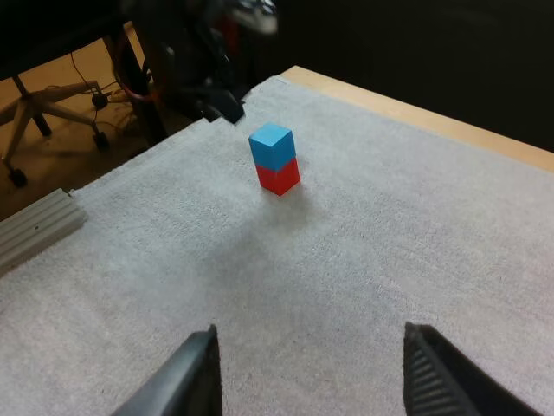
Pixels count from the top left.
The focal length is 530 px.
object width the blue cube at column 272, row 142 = 2.0 inches
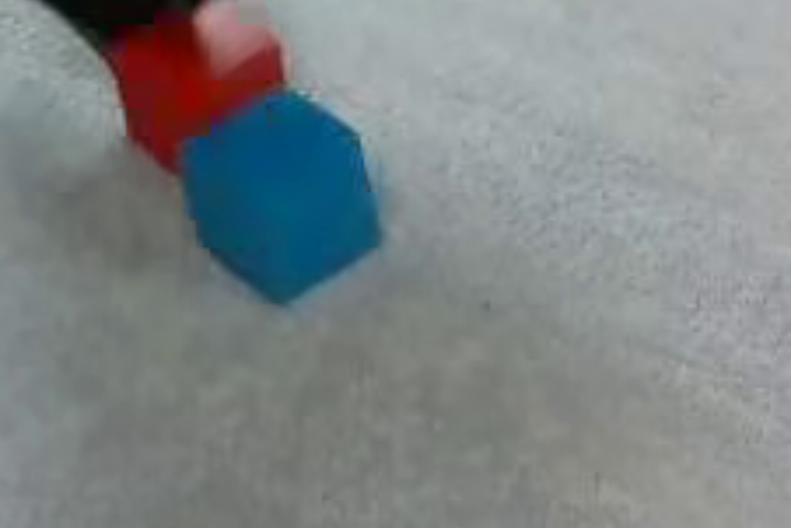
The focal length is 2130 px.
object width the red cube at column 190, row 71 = 1.4 inches
